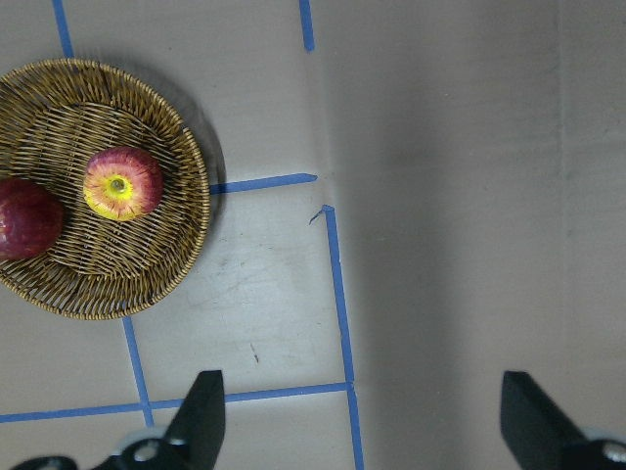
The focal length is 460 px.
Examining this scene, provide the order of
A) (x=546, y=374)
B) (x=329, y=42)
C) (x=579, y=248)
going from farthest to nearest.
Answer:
1. (x=546, y=374)
2. (x=579, y=248)
3. (x=329, y=42)

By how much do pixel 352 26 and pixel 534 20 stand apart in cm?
17.3

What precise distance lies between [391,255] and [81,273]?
0.335 meters

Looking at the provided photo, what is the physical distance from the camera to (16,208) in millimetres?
415

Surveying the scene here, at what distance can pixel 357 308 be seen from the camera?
0.503 m

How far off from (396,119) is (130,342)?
381 mm

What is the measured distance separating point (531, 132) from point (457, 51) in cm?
11.0

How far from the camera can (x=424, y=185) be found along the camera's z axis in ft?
1.546

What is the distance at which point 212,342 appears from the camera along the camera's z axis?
1.693 ft

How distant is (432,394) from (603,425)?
0.674ft

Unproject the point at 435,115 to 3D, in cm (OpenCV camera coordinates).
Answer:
(11.4, -11.9, 45.5)

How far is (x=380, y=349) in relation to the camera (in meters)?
0.513

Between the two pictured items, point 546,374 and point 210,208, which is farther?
point 546,374

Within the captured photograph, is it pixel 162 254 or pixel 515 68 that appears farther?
pixel 162 254

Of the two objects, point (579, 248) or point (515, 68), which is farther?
point (579, 248)

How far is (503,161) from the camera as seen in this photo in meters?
0.463

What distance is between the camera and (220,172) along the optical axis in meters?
0.474

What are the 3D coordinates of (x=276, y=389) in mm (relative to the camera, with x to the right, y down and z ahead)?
(-52, 178, 527)

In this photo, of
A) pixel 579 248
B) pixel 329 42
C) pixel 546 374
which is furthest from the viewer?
pixel 546 374

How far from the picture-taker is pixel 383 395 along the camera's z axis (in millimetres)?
526

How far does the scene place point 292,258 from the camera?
0.492 meters

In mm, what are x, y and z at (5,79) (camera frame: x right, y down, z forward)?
(-298, -146, 428)

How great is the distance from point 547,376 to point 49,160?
1.931ft
